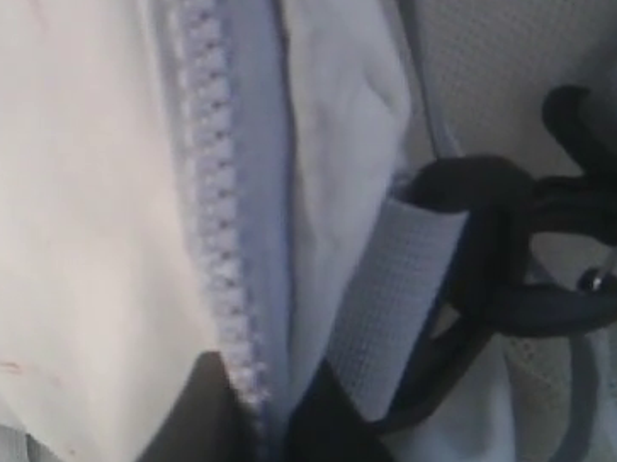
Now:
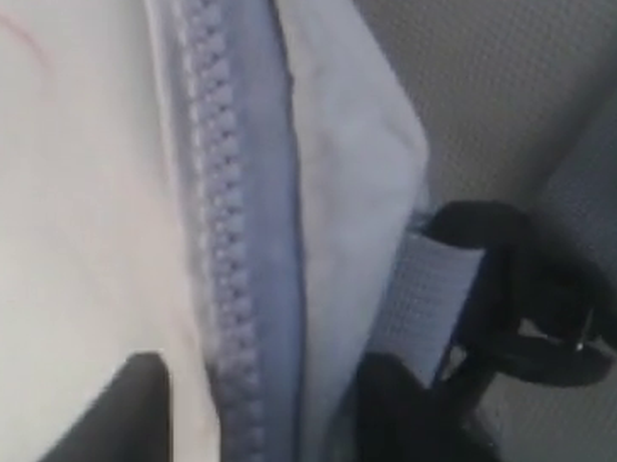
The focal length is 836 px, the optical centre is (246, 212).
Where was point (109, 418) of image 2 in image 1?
on the gripper
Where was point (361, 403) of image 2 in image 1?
on the gripper
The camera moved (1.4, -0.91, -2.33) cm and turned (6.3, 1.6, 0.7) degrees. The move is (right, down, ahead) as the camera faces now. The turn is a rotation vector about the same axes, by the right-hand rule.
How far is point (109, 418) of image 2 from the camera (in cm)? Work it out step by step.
Match in image 1: it moves with the camera, so can't triangulate
Estimated depth: about 9.9 cm
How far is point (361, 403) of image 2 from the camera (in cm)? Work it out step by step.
Match in image 1: it moves with the camera, so can't triangulate
Estimated depth: about 10.9 cm
